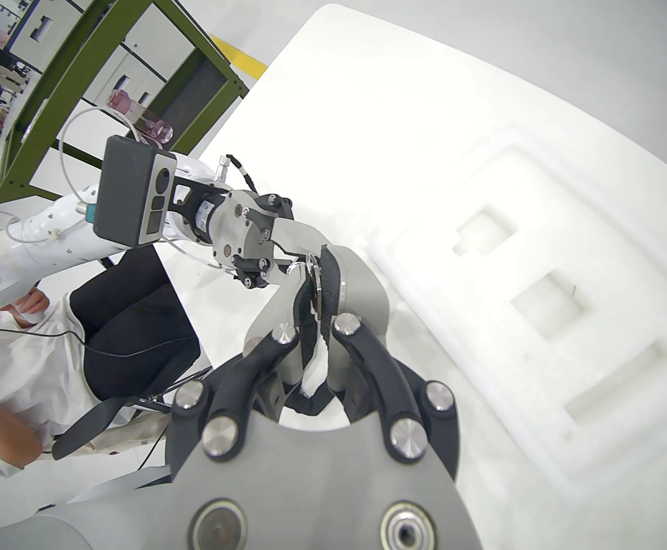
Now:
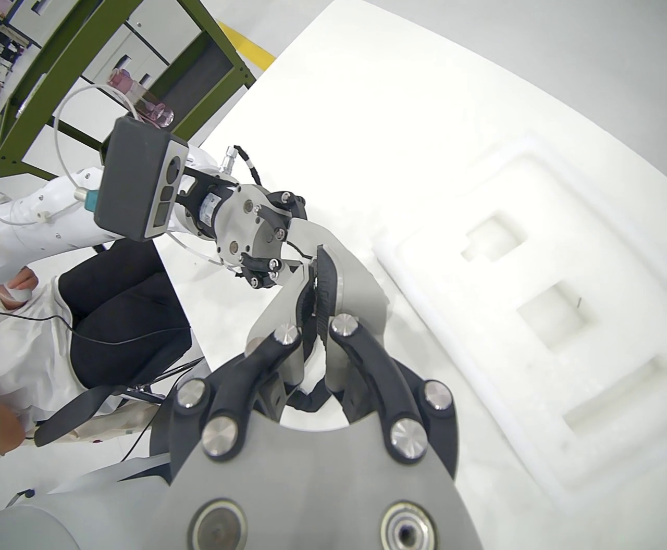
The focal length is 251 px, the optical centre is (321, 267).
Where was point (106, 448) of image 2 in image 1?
[123, 459]
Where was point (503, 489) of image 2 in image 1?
[509, 483]
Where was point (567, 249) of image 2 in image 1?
[558, 238]
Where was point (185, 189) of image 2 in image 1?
[182, 199]
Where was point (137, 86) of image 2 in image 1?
[136, 105]
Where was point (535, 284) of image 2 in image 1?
[528, 274]
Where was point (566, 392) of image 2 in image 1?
[566, 381]
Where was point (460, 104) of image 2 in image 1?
[446, 101]
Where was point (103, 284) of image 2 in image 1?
[113, 298]
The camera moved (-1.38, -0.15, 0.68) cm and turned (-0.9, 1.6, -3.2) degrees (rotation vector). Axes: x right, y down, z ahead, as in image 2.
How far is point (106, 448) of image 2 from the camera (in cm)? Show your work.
In image 1: (123, 459)
Lens distortion: too large to triangulate
Depth by eye: about 136.3 cm
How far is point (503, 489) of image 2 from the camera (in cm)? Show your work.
In image 1: (509, 483)
Lens distortion: too large to triangulate
Depth by eye: about 23.4 cm
